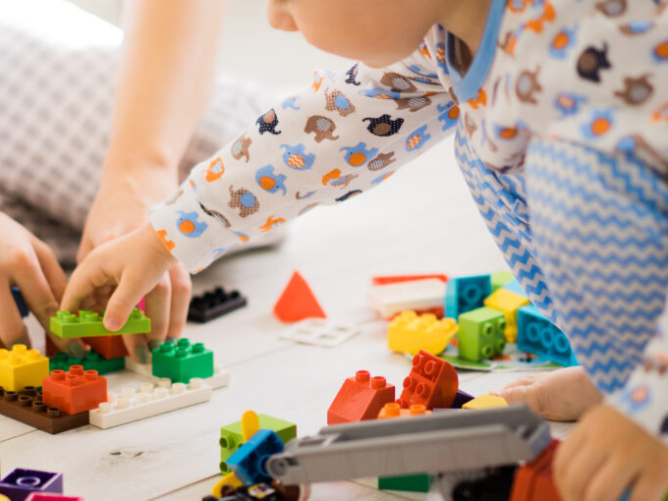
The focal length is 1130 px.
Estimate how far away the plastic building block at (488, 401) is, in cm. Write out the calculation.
Endpoints: (461, 406), (508, 403)
Actual span ≈ 3.6 cm
Span in pixels = √((508 − 461)² + (406 − 403)²) = 47 px
Distance from the camera = focal length × actual span / span in pixels = 1130 × 3.6 / 47 = 86.6 cm
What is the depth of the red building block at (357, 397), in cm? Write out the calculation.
Endpoints: (333, 398), (395, 398)
Actual span ≈ 4.9 cm
Span in pixels = 395 − 333 = 62 px
Distance from the camera = focal length × actual span / span in pixels = 1130 × 4.9 / 62 = 89.3 cm
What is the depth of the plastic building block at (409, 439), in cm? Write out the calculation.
Endpoints: (266, 461), (550, 430)
Actual span ≈ 17.2 cm
Span in pixels = √((550 − 266)² + (461 − 430)²) = 286 px
Distance from the camera = focal length × actual span / span in pixels = 1130 × 17.2 / 286 = 68.0 cm
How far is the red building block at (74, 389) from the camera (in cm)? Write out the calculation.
Endpoints: (42, 390), (107, 390)
Actual span ≈ 5.7 cm
Span in pixels = 107 − 42 = 65 px
Distance from the camera = focal length × actual span / span in pixels = 1130 × 5.7 / 65 = 99.1 cm
